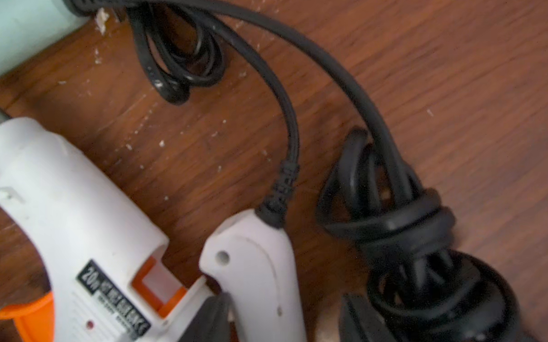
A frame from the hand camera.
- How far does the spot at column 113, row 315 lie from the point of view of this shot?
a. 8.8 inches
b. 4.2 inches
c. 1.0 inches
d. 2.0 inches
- b.
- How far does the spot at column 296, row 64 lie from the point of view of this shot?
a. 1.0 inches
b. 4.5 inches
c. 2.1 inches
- b.
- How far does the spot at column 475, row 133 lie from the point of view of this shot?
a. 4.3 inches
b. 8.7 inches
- a.
